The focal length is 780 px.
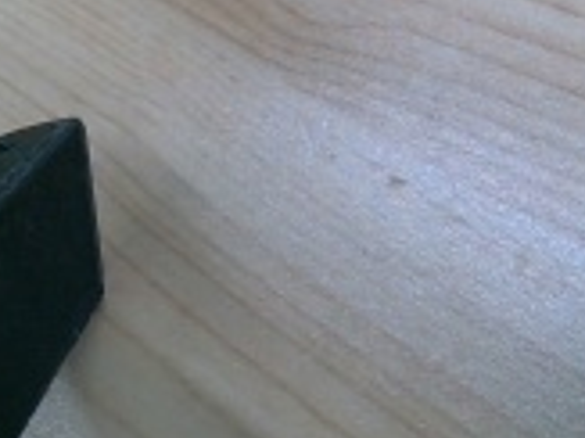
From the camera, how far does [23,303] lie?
77 mm

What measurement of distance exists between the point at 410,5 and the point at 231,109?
3.2cm

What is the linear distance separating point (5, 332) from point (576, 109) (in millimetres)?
78

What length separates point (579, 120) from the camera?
0.11m

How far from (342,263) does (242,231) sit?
14 mm

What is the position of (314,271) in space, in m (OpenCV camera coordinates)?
(0.003, 0.007, 0.102)

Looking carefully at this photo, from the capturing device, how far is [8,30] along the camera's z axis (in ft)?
0.39

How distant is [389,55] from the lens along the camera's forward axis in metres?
0.11

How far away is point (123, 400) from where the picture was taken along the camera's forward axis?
99mm

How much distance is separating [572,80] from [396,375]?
0.161ft

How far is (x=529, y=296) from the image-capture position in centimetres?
9.9

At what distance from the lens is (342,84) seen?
0.11m

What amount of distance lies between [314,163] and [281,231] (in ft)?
0.04

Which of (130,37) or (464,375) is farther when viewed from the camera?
(130,37)

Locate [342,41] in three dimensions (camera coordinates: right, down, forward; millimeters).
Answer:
(8, -26, 114)

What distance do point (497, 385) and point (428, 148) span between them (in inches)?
1.28

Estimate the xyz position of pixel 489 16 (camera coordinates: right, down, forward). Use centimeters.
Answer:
(3.0, -3.1, 11.4)

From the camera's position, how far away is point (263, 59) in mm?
114

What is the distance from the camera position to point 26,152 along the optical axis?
0.263 ft
